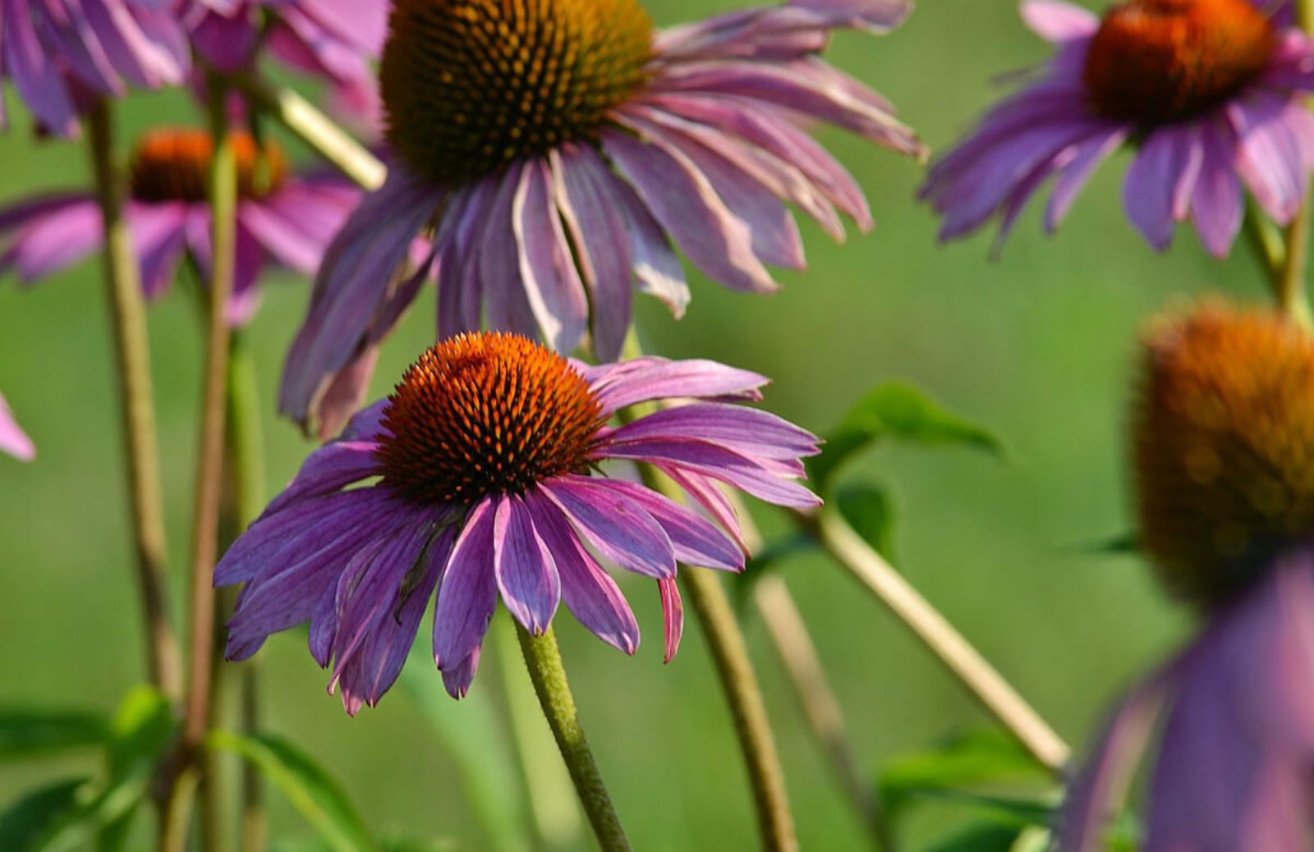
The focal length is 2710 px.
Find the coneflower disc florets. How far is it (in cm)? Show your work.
Location: (485, 419)
Opposite edges: (380, 445), (593, 396)
Apparent span = sqrt((593 - 380)^2 + (445 - 396)^2) = 219 px
Actual span ≈ 3.0 cm
Depth = focal length * actual span / apparent span = 2710 * 3.0 / 219 = 37.1 cm
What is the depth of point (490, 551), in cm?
35.2
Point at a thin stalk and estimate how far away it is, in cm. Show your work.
Location: (135, 409)
Opposite edges: (104, 105), (172, 698)
Apparent span = sqrt((172 - 104)^2 + (698 - 105)^2) = 597 px
Actual span ≈ 10.5 cm
Depth = focal length * actual span / apparent span = 2710 * 10.5 / 597 = 47.7 cm
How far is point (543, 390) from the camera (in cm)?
37.3
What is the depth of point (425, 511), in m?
0.369
